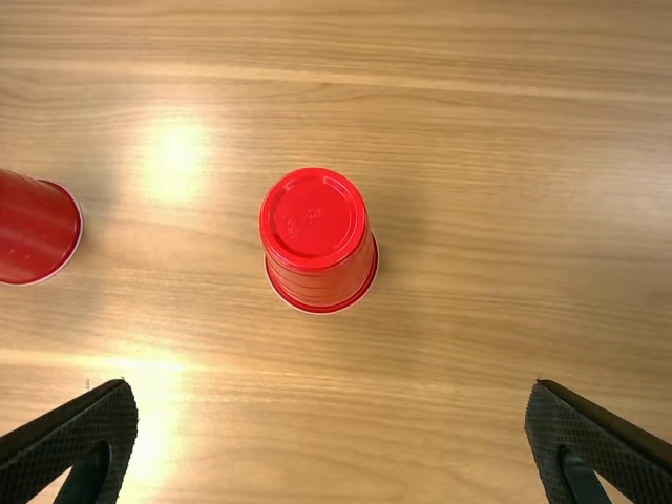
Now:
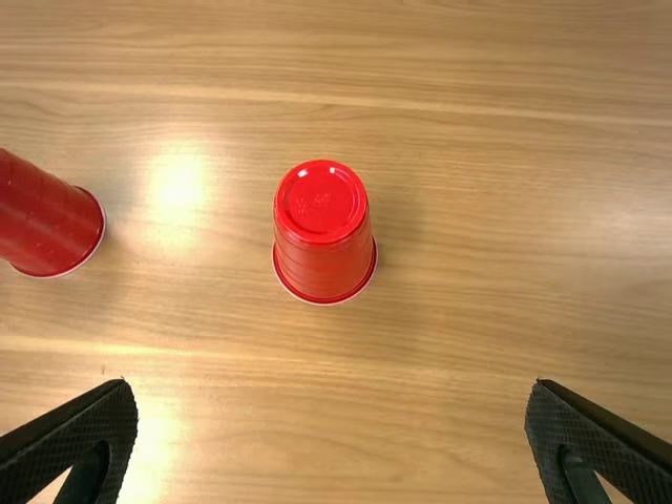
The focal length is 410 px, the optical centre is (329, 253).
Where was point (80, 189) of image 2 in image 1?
[52, 185]
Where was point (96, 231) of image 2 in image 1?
[72, 231]
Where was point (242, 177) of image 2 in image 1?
[230, 170]
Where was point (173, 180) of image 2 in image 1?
[154, 173]
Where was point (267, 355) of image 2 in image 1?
[260, 368]
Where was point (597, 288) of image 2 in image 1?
[619, 294]
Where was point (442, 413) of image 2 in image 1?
[446, 430]
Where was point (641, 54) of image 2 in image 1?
out of view
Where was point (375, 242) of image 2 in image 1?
[376, 243]
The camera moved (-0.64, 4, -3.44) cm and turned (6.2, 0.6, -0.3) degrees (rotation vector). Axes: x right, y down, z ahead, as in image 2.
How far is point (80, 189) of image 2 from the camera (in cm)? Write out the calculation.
In image 1: (52, 185)
Lens distortion: small
With the camera's turn undone = (52, 185) rotated by (-6.2, -0.6, 0.3) degrees = (49, 228)
Parallax in y = 228 - 189 = 39 px
Pixels from centre = 228 - 253 = -25 px
Depth = (focal length * move down - pixels from centre * move ahead) / parallax = (410 * 4 - (-25) * (-3.44)) / 39 = (1640 - 86) / 39 = 1554 / 39 = 39.8 cm
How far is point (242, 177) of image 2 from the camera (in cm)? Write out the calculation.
In image 1: (230, 170)
Lens distortion: small
With the camera's turn undone = (230, 170) rotated by (-6.2, -0.6, 0.3) degrees = (227, 215)
Parallax in y = 215 - 177 = 38 px
Pixels from centre = 215 - 253 = -38 px
Depth = (focal length * move down - pixels from centre * move ahead) / parallax = (410 * 4 - (-38) * (-3.44)) / 38 = (1640 - 130.72) / 38 = 1509.28 / 38 = 39.7 cm
